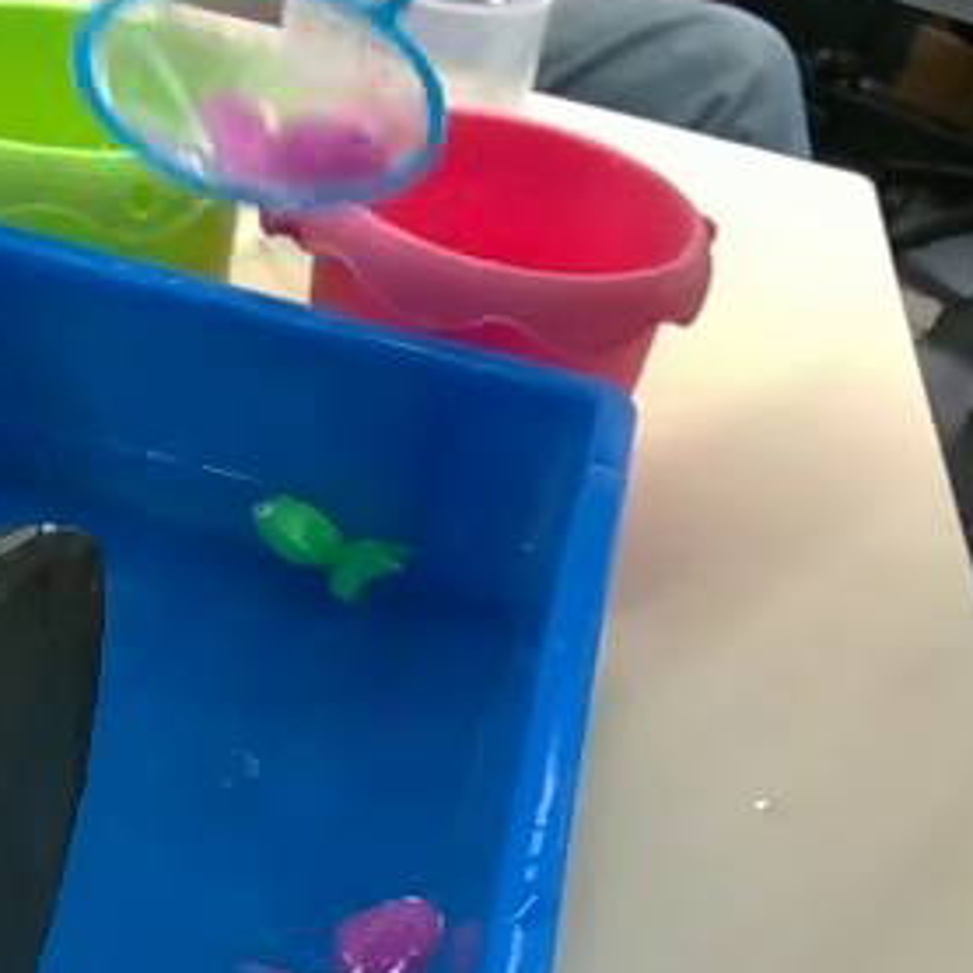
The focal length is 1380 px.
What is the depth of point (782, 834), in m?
0.32
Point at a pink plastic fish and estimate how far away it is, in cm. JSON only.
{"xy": [386, 943], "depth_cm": 25.1}
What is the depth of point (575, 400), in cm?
31.1
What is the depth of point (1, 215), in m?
0.32
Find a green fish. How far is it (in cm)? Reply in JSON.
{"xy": [299, 533], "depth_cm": 33.3}
